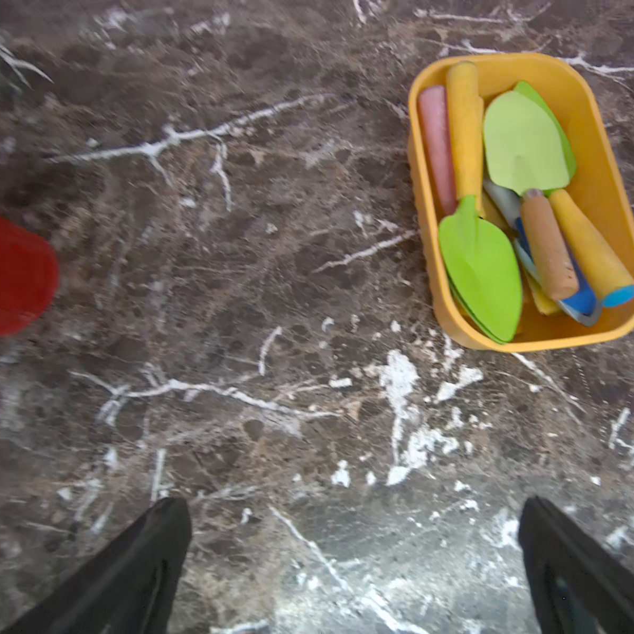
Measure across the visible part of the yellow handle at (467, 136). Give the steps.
True size ~ 11.1 cm
Edges: (462, 62), (472, 195)
Size in pixels = sqrt((472 - 462)**2 + (195 - 62)**2) = 133 px
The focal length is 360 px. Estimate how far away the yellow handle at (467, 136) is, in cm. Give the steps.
Distance = focal length * true size / size in pixels = 360 * 11.1 / 133 = 30.0 cm
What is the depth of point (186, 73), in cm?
36.8
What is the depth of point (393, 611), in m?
0.27
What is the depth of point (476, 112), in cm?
30.3
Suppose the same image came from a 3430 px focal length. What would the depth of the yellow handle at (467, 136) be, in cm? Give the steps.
Distance = focal length * true size / size in pixels = 3430 * 11.1 / 133 = 286.3 cm
